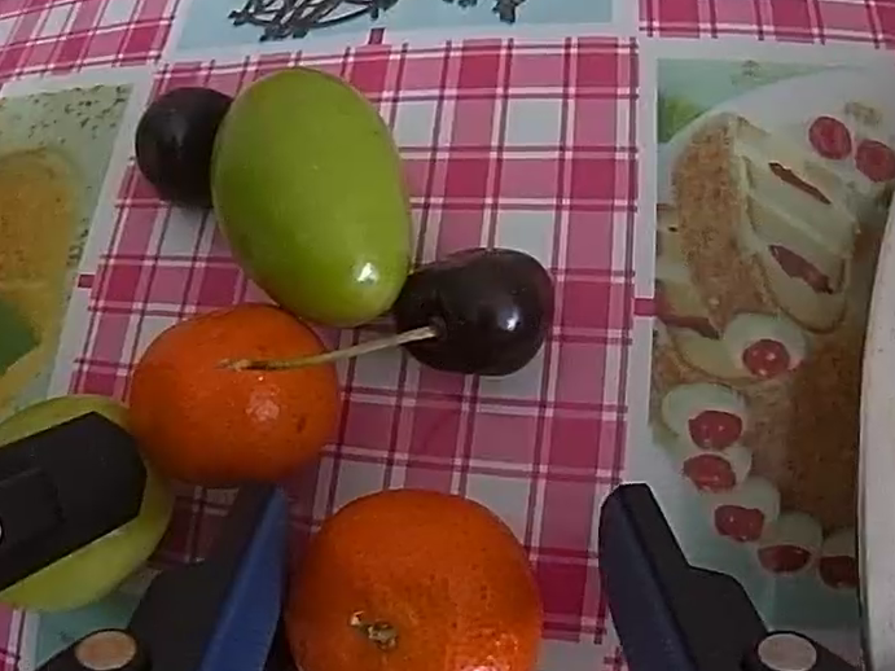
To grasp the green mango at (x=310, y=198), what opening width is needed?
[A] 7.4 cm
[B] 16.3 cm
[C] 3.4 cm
C
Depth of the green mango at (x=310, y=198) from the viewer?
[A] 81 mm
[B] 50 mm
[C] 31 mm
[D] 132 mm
D
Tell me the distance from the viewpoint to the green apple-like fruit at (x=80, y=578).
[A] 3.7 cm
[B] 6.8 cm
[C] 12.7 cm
C
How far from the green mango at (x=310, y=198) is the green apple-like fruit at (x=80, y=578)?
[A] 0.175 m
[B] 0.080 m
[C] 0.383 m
B
